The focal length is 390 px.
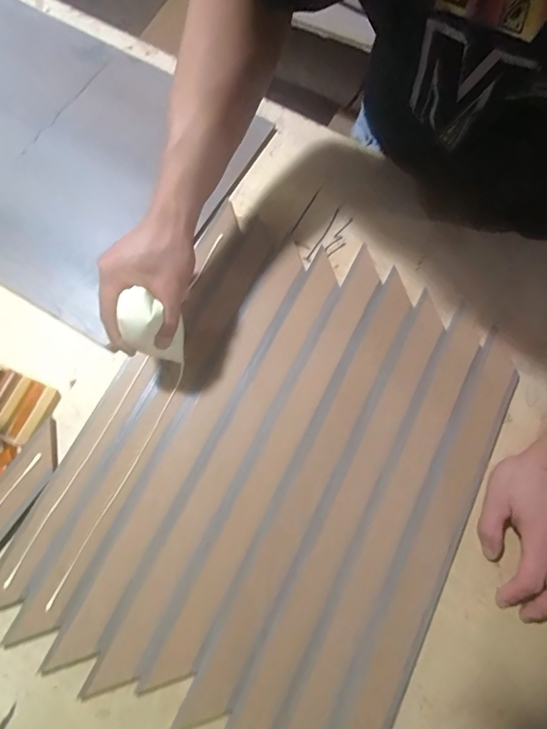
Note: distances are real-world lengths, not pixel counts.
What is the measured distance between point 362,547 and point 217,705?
0.201 metres

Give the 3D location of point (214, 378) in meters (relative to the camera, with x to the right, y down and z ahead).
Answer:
(-0.067, 0.016, 0.444)

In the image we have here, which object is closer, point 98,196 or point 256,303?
point 256,303

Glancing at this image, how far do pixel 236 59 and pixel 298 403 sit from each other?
32.4 cm

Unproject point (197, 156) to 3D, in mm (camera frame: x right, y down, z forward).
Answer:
(-68, -185, 354)

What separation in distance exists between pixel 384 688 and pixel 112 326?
42.7 centimetres

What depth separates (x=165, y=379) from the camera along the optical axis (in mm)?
439

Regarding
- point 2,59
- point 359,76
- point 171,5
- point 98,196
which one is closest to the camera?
point 98,196

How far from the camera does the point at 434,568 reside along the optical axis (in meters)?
0.398

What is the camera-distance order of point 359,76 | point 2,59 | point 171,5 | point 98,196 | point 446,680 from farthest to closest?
point 171,5, point 359,76, point 2,59, point 98,196, point 446,680

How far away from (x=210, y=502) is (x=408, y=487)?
21.2cm

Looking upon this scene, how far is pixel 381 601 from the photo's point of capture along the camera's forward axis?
1.265 feet

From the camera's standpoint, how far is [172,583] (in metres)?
0.389

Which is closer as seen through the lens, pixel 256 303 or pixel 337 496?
pixel 337 496

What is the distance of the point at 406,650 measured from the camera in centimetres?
37.7

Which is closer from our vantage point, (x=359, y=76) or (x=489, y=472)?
(x=489, y=472)

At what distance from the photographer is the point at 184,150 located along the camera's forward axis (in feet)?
1.167

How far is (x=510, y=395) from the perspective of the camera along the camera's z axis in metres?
0.450

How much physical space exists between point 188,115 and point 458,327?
0.364 meters

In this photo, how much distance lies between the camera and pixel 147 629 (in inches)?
14.92

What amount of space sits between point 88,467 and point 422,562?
36.3cm

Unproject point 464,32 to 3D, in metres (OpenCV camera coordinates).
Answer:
(0.110, -0.191, 0.228)

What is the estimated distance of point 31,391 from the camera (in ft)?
1.463
